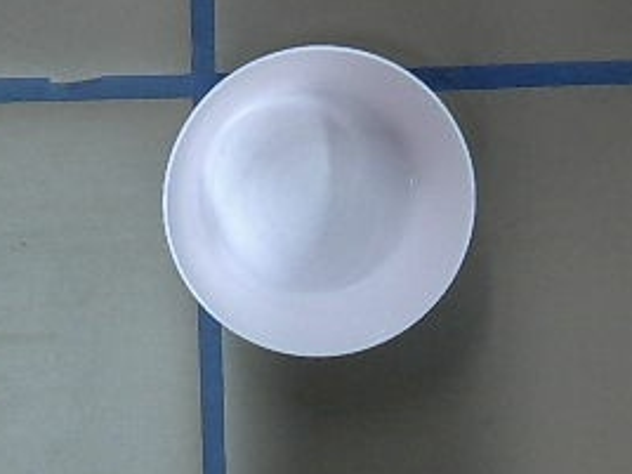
1. Please tell me the depth of pixel (227, 258) as seen from the camera.
45.0cm
2. Depth reading at pixel (340, 140)?
45.4cm
3. Guess how far pixel (185, 62) is from the lens.
45.0cm
4. In this picture, how far from the camera is pixel (104, 352)?
46.4cm
5. Depth of pixel (378, 170) from the viewer?
45.6cm
6. How far is pixel (418, 64) from where the picture was taken?
45.8cm
7. Find the distance between pixel (201, 74) and the camera.
45.1cm
8. How distant is pixel (104, 352) from pixel (340, 140)?
13.5cm
